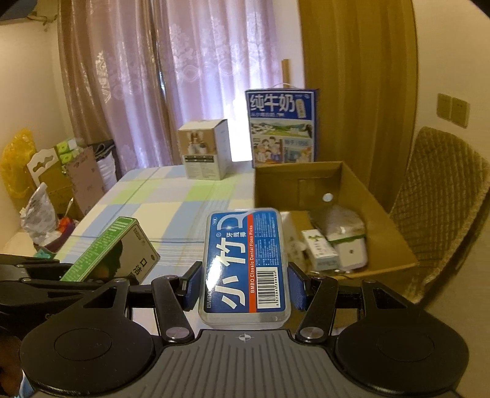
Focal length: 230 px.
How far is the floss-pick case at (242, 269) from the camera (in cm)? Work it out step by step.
True size ≈ 4.7 cm
Edges: (203, 270), (286, 268)
Size in the image = sqrt((286 - 203)^2 + (270 - 268)^2) = 83 px
Depth = focal length * true size / size in the image = 230 * 4.7 / 83 = 13.0 cm
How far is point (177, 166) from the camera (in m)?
0.91
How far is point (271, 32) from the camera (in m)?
1.21
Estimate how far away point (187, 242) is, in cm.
52.5
